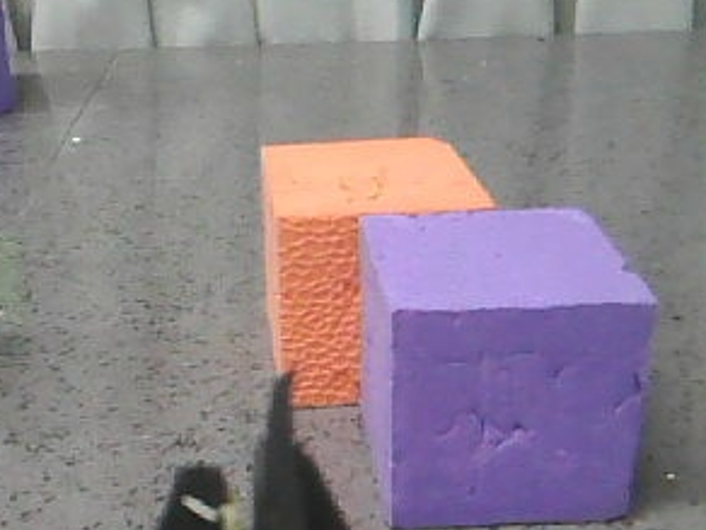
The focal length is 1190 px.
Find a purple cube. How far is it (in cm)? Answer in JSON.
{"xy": [506, 315], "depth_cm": 26.4}
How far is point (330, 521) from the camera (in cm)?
9.8
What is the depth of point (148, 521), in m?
0.294
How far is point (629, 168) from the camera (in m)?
0.519
